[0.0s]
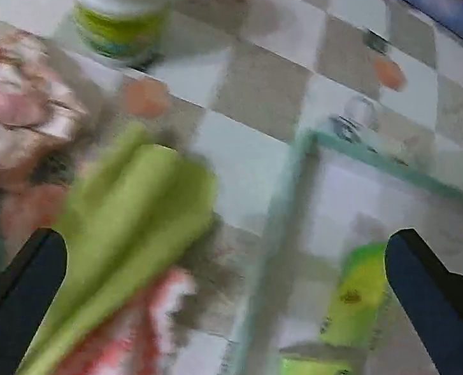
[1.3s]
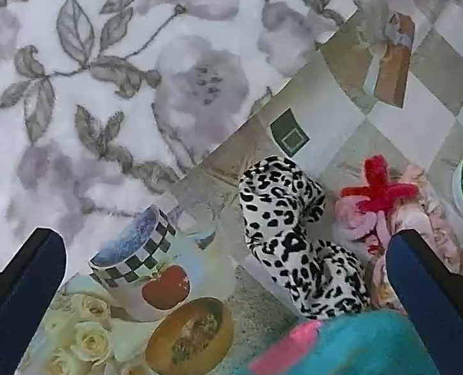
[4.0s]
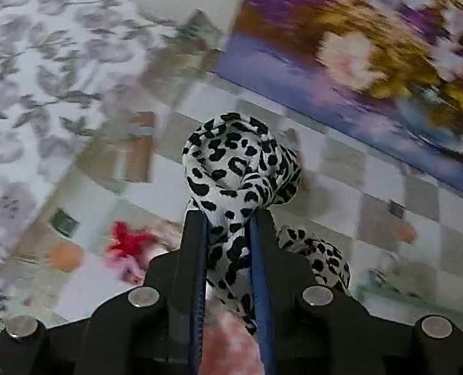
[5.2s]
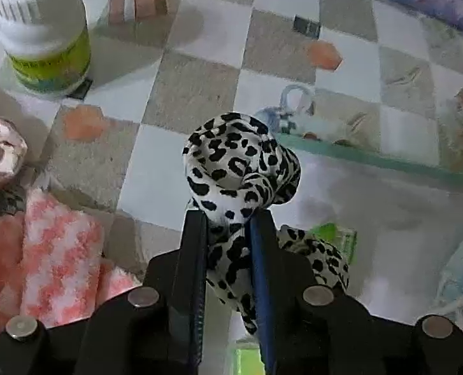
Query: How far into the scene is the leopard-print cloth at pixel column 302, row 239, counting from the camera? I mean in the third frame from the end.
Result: 0.18 m.
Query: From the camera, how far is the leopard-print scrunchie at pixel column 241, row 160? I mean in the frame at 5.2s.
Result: 0.13 m.
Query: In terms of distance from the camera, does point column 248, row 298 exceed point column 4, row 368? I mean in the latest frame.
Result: Yes.
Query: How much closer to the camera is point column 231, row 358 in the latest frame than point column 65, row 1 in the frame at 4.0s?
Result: 0.28 m.
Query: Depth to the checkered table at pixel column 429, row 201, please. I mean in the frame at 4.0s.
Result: 0.48 m.
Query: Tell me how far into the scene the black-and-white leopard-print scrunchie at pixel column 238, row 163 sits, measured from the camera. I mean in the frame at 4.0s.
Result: 0.13 m.
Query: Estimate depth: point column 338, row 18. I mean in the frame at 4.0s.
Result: 0.41 m.
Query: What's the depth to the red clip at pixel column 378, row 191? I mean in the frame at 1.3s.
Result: 0.22 m.
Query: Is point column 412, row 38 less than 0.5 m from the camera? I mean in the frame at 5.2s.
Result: Yes.
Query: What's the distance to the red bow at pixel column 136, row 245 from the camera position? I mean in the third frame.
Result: 0.33 m.
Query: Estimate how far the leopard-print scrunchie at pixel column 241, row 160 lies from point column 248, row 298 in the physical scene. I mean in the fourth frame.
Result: 0.05 m.
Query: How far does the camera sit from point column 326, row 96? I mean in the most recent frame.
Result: 0.30 m.
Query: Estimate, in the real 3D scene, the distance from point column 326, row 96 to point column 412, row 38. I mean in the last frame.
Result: 0.14 m.
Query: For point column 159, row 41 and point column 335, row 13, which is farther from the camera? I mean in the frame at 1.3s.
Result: Point column 335, row 13.
